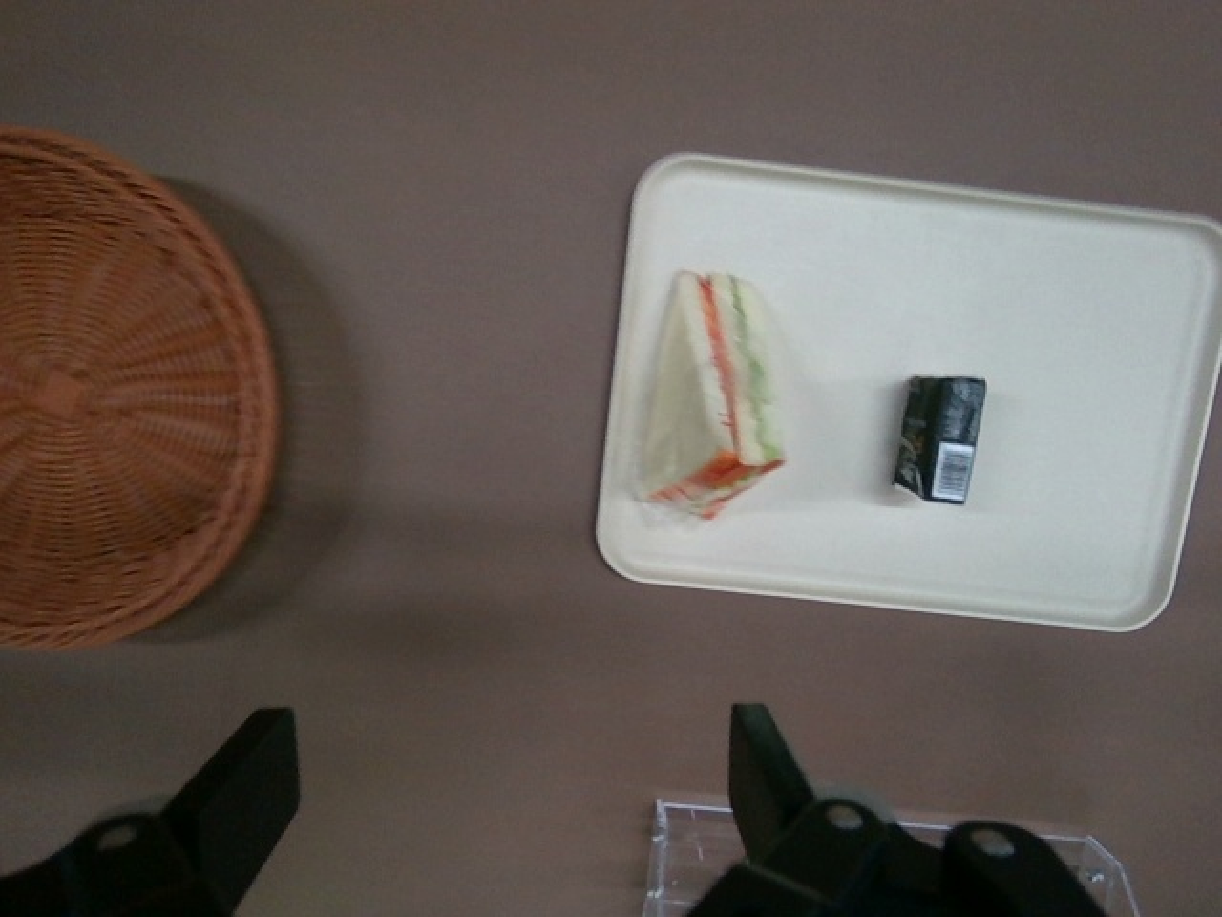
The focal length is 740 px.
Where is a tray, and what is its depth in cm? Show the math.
Location: (1070, 289)
Endpoints: (888, 609), (937, 186)
Apparent span = √((937 - 888)² + (609 - 186)²) = 426 px
Physical span ≈ 26.9 cm
Distance from the camera = focal length · physical span / apparent span = 740 · 26.9 / 426 = 46.7 cm
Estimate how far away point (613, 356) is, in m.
0.467
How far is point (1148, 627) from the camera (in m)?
0.487
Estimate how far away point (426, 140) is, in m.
0.451
